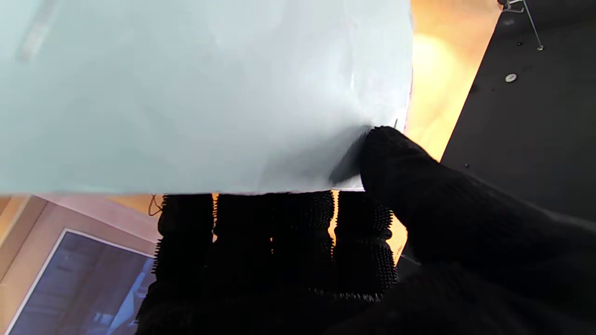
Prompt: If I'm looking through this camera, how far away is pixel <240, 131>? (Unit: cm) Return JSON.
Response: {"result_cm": 7.5}

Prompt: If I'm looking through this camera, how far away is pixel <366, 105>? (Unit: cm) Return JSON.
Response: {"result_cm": 9.7}

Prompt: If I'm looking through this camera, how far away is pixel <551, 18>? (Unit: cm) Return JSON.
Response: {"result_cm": 256.9}

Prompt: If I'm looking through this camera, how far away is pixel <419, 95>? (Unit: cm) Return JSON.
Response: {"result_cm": 69.2}

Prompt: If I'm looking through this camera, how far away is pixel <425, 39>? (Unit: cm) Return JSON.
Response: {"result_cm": 68.4}

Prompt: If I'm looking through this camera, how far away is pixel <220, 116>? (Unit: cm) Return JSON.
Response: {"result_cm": 7.1}

